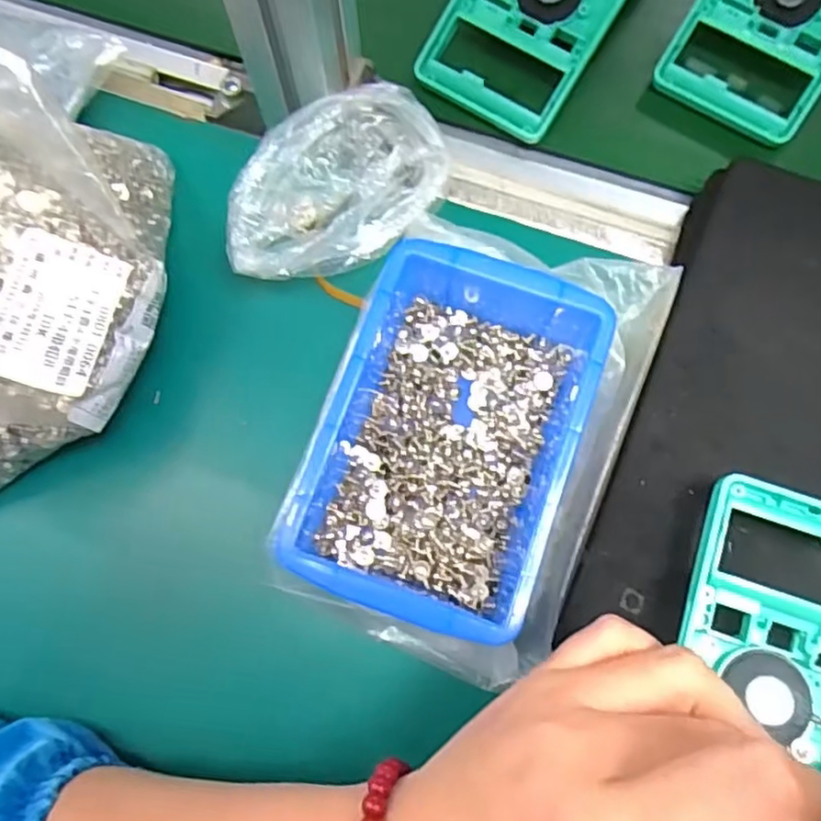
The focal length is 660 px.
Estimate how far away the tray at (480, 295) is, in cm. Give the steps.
Edge pixels: (498, 258), (385, 614)
Real size ≈ 16.3 cm
Size in pixels = √((498 − 385)² + (614 − 258)²) = 374 px
Depth = focal length × real size / size in pixels = 660 × 16.3 / 374 = 28.8 cm
